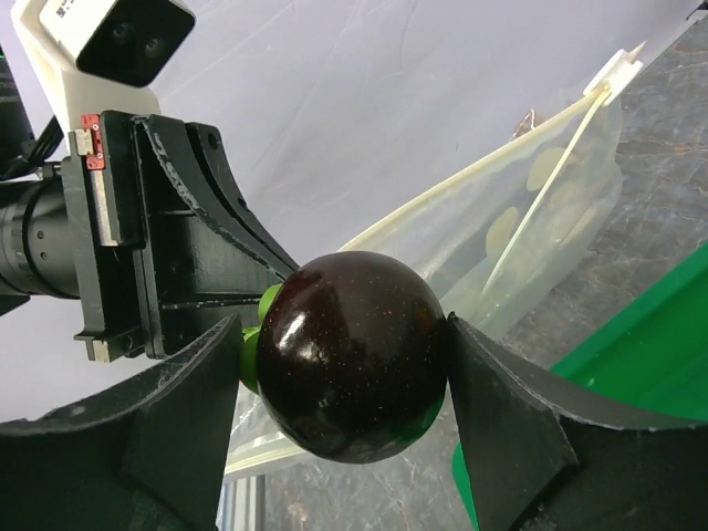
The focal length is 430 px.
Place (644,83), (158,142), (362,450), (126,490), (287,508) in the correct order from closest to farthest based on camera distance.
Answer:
(126,490), (362,450), (158,142), (644,83), (287,508)

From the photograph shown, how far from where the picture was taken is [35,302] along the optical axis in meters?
0.52

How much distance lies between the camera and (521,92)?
453mm

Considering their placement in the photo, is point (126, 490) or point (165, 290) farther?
point (165, 290)

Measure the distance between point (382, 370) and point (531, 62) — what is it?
43.5 centimetres

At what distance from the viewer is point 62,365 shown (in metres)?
0.57

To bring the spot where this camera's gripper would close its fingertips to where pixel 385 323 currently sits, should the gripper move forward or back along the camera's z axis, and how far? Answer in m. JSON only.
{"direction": "back", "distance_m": 0.028}

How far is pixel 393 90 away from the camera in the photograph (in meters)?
0.44

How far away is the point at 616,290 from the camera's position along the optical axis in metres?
0.31

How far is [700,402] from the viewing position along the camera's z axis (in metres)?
0.23

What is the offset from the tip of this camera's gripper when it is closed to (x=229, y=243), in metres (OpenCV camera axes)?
(-0.049, -0.030, 0.031)

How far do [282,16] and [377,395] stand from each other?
1.260ft

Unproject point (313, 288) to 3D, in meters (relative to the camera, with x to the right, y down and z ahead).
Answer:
(-0.011, 0.006, 0.127)

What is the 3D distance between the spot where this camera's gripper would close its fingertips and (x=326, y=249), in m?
0.38

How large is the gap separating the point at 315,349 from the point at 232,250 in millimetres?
80

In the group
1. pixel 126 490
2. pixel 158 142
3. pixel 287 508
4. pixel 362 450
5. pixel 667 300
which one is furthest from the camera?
pixel 287 508

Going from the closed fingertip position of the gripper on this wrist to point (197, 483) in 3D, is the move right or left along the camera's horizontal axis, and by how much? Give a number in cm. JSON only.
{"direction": "left", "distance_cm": 3.1}

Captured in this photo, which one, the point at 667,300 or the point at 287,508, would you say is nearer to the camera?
the point at 667,300

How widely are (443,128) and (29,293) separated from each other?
396 millimetres

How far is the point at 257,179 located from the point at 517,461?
43.4 cm

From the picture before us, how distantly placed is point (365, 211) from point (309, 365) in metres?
0.40

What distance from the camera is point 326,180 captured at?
48.1 cm

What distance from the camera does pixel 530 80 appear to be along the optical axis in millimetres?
447

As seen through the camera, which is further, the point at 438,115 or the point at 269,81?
the point at 438,115

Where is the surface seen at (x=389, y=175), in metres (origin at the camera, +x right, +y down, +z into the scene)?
(0.043, -0.102, 0.486)

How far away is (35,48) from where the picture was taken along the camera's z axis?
6.12 inches

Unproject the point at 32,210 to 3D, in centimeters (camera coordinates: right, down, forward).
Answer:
(-13.9, -2.4, 18.6)
